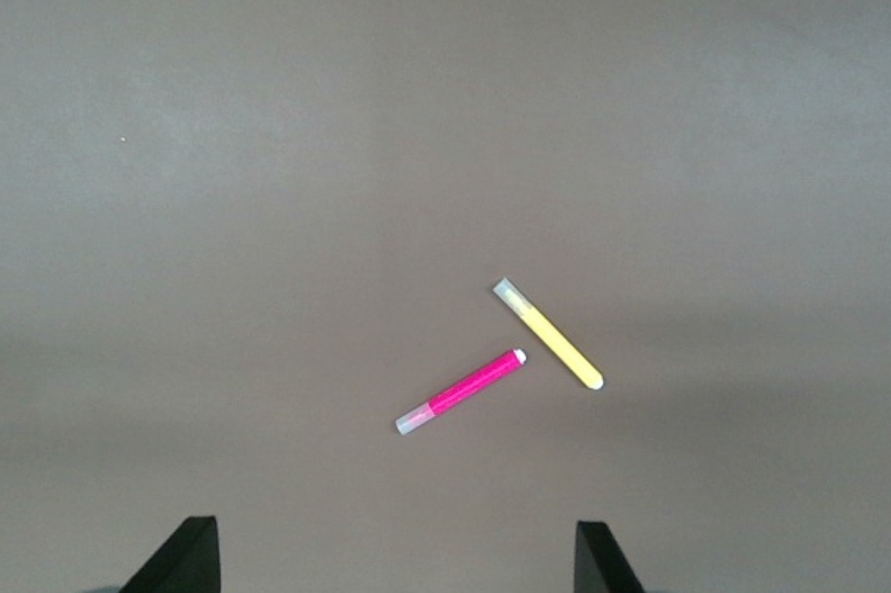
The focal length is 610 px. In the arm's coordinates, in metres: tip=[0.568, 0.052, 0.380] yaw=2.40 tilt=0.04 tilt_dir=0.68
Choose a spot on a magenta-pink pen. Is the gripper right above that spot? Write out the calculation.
Magenta-pink pen: pixel (512, 359)
Going straight down, the gripper lands at: (428, 313)
Offset right in the image: about 0.075 m
Offset up in the image: about -0.041 m
Image right, in the arm's axes = (cos(yaw), sin(yaw)) = (cos(2.40), sin(2.40)) = (-0.737, 0.675)
Image up, in the arm's axes = (-sin(yaw), cos(yaw)) = (-0.675, -0.737)
Move = offset right * image right + offset up * image up = 0.075 * (-0.737, 0.675) + (-0.041) * (-0.675, -0.737) = (-0.028, 0.081) m
Target = tip + move = (0.568, 0.052) + (-0.028, 0.081) = (0.540, 0.133) m
Length of the move = sqrt((-0.028)^2 + 0.081^2) = 0.086 m
Lined up (within 0.02 m)? 0.086 >= 0.02, so no
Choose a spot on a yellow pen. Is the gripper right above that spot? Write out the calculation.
Yellow pen: pixel (523, 309)
Going straight down, the gripper lands at: (428, 313)
Offset right in the image: about 0.084 m
Offset up in the image: about 0.004 m
Image right, in the arm's axes = (cos(yaw), sin(yaw)) = (cos(2.40), sin(2.40)) = (-0.737, 0.675)
Image up, in the arm's axes = (-sin(yaw), cos(yaw)) = (-0.675, -0.737)
Move = offset right * image right + offset up * image up = 0.084 * (-0.737, 0.675) + 0.004 * (-0.675, -0.737) = (-0.065, 0.054) m
Target = tip + move = (0.568, 0.052) + (-0.065, 0.054) = (0.503, 0.106) m
Length of the move = sqrt((-0.065)^2 + 0.054^2) = 0.085 m
Lined up (within 0.02 m)? 0.085 >= 0.02, so no
